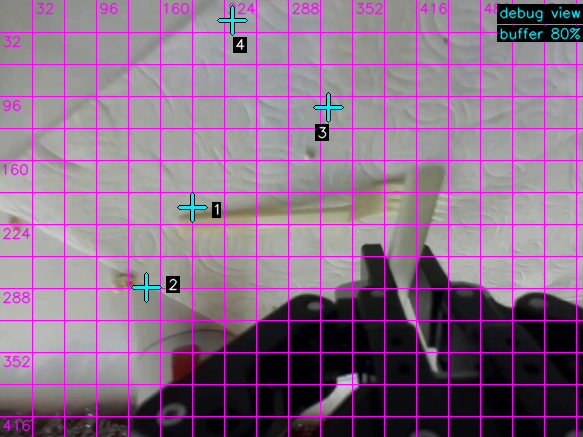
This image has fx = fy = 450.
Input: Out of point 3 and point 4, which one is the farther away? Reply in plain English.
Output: I'd go with point 3.
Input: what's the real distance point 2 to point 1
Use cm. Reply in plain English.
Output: I'd say 6.4 cm.
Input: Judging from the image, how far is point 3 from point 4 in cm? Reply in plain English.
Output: It's about 5.8 cm.
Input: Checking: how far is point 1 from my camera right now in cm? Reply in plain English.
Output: It's roughly 23.3 cm from the lens.
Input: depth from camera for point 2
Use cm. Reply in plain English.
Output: 26.3 cm, roughly.
